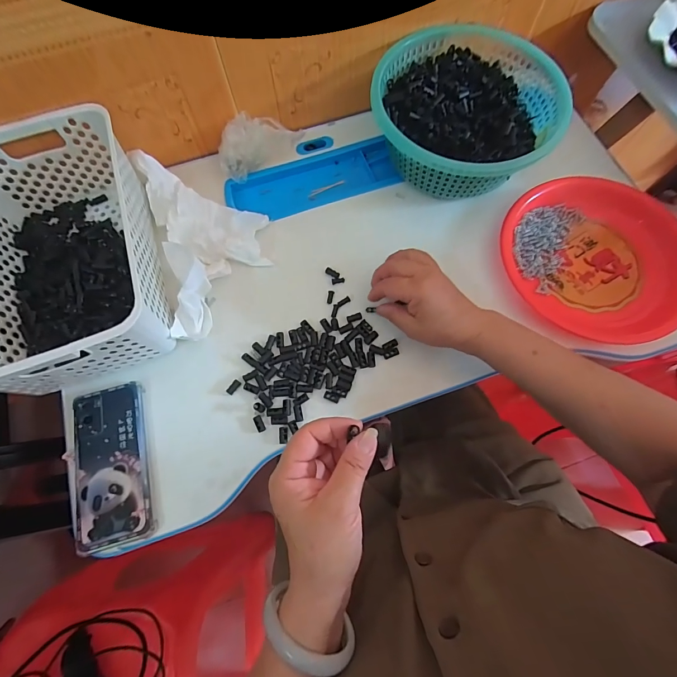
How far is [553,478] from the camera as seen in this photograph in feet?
1.496

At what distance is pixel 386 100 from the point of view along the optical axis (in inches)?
18.76

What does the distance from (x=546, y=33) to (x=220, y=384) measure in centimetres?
76.9

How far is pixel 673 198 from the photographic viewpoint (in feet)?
4.899

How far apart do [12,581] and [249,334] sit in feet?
3.297

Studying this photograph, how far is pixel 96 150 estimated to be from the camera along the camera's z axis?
18.83 inches

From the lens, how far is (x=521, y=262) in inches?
18.04

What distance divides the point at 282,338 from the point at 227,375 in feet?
0.256

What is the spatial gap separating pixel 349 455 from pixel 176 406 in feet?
0.824

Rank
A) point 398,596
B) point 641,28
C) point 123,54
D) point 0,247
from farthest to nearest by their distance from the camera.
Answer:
point 641,28, point 0,247, point 123,54, point 398,596

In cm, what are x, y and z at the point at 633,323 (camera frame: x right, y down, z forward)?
(35.2, -1.8, 42.7)

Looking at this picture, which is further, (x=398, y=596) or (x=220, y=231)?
(x=220, y=231)

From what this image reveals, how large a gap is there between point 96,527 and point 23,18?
0.529 m

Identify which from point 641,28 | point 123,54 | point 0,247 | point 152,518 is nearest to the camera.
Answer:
point 152,518

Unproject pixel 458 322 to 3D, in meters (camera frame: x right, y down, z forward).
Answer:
(0.122, -0.016, 0.363)

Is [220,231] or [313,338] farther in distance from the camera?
[220,231]

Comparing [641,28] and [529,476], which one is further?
[641,28]

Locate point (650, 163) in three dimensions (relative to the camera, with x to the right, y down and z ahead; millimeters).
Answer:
(928, -521, 1064)

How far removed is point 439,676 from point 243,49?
24.88 inches

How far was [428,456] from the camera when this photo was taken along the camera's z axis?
1.554 ft

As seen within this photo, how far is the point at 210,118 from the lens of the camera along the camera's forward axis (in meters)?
0.508

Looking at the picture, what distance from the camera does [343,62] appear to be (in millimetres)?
496

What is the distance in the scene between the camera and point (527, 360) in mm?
348
